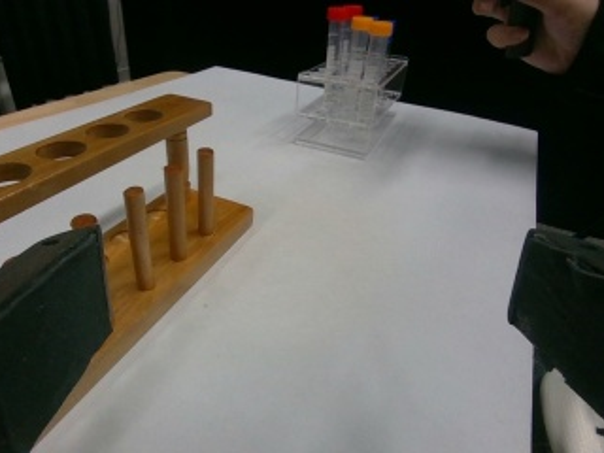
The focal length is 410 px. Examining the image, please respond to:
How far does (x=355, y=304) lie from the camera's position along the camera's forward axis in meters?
0.243

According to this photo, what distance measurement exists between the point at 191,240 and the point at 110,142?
0.080 meters

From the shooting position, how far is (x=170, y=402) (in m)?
0.176

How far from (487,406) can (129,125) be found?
228 mm

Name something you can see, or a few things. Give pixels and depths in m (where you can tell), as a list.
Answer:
- wooden tube rack [59, 178]: 0.167 m
- clear plastic stand [352, 104]

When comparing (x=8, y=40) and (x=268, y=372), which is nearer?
(x=268, y=372)

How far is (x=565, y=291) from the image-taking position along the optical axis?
78mm

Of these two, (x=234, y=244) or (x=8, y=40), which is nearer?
(x=234, y=244)

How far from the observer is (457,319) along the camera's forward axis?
24.1 centimetres

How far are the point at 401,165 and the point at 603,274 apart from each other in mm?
356

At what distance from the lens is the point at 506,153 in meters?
0.469

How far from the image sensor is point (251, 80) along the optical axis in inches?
25.20

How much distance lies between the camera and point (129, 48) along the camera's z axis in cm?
150.4

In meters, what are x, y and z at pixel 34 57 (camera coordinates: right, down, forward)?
(-1.410, -0.894, 2.046)

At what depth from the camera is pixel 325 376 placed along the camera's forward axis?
0.651ft

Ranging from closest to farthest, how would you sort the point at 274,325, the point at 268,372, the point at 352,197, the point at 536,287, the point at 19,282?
the point at 19,282 < the point at 536,287 < the point at 268,372 < the point at 274,325 < the point at 352,197

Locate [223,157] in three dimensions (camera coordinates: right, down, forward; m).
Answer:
(-0.077, -0.067, 0.395)

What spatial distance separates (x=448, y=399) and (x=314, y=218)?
161 millimetres
